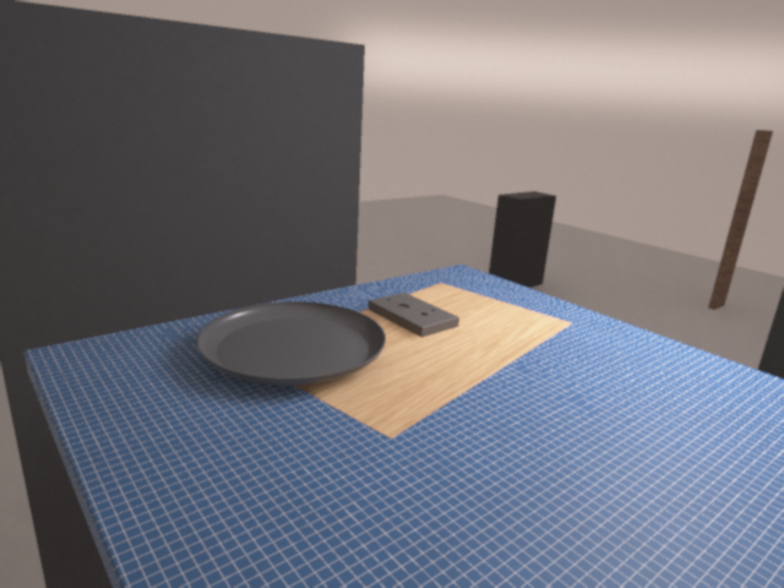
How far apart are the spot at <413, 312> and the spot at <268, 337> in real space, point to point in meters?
0.200 m.

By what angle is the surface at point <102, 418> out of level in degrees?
0 deg.

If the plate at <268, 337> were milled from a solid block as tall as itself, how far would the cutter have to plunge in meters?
0.017 m.

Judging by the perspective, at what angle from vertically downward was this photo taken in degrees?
70 deg.

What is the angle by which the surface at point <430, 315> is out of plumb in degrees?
89 deg.

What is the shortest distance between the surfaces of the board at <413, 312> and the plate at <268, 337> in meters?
0.050 m.

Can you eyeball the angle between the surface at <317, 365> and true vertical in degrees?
90 deg.

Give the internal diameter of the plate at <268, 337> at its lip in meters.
0.214 m.

